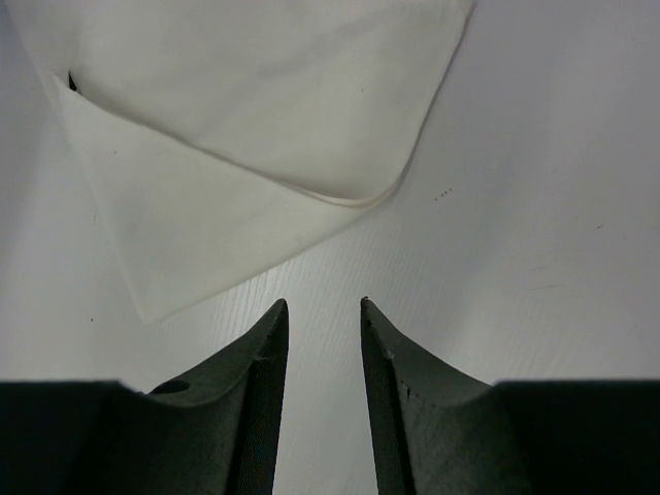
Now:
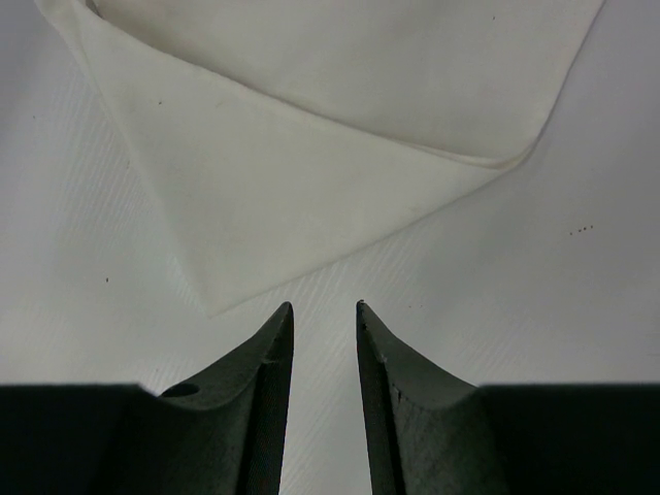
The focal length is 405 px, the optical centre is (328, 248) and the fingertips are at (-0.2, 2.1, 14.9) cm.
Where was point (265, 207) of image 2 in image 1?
[191, 236]
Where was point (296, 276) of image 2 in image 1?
[214, 293]
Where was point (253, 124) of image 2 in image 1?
[183, 170]
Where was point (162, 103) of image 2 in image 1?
[116, 152]
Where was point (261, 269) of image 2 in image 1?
[188, 289]
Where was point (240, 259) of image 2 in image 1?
[173, 281]
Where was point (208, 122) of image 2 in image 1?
[150, 170]
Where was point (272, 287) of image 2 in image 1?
[197, 301]
